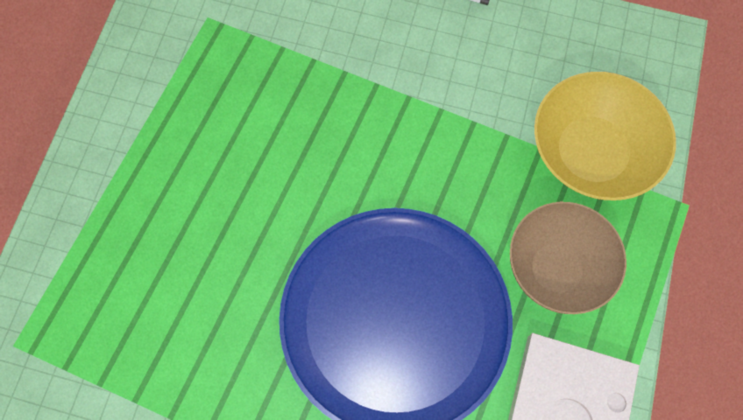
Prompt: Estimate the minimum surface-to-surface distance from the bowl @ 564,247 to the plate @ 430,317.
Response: 1.6 cm

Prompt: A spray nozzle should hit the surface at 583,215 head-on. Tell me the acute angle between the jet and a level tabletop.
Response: 23°

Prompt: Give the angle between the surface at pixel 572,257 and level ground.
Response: 1°

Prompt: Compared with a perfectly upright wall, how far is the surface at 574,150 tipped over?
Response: 90°

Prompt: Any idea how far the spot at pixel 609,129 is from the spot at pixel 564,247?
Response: 15.9 cm

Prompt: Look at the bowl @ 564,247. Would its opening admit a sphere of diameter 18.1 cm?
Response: Nope

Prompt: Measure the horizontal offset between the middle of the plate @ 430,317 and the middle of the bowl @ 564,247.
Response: 19.1 cm

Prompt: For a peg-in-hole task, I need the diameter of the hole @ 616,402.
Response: 2.0 cm

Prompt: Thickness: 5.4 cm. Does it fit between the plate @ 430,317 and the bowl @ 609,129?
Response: Yep

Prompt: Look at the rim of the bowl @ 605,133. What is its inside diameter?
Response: 15.3 cm

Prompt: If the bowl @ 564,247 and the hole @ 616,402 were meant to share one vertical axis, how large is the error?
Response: 15.5 cm

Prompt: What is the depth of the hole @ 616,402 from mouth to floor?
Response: 0.5 cm

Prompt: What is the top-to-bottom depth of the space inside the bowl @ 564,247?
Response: 4.6 cm

